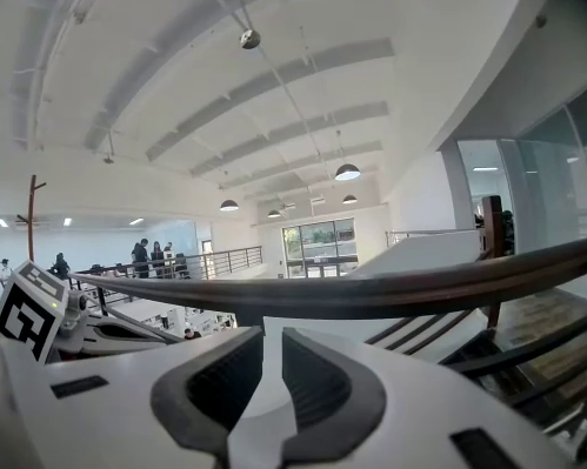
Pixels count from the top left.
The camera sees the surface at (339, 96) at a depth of 3.02 m.
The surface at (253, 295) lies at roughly 0.37 m from the camera.
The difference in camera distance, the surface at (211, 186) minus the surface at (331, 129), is 1.56 m.
